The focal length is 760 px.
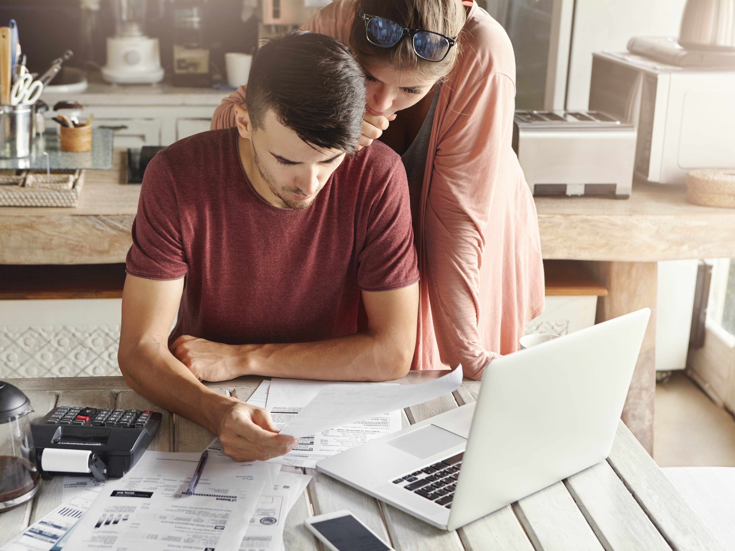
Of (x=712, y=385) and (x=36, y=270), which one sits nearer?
(x=36, y=270)

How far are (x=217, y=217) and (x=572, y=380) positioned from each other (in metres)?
0.65

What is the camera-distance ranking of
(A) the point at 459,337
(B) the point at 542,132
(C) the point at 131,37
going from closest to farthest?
(A) the point at 459,337, (B) the point at 542,132, (C) the point at 131,37

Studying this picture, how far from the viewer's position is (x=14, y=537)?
2.66 ft

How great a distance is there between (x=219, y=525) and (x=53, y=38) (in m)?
3.14

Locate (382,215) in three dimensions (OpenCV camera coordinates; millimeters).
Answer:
(25, -100, 1263)

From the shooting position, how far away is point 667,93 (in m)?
2.16

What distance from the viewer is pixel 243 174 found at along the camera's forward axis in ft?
4.09

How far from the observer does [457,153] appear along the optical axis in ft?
4.40

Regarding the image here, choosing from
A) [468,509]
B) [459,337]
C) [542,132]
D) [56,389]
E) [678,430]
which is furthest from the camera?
[678,430]

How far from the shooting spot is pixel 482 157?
1.33 metres

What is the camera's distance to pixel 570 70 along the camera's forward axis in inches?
108

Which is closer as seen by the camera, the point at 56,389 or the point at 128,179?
the point at 56,389

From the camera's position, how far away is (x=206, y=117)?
315 cm

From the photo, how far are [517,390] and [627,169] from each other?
5.02 ft

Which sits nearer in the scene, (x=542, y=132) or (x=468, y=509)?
(x=468, y=509)

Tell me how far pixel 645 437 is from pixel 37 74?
7.01ft

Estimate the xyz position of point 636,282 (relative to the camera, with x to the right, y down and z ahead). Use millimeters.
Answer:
(780, 21, 2222)

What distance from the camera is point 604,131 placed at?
6.99ft

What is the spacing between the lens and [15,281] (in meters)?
2.12

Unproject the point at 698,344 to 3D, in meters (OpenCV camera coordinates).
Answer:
(1.22, 0.25, 2.83)

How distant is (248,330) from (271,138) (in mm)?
383

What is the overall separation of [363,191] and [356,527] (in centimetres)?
59
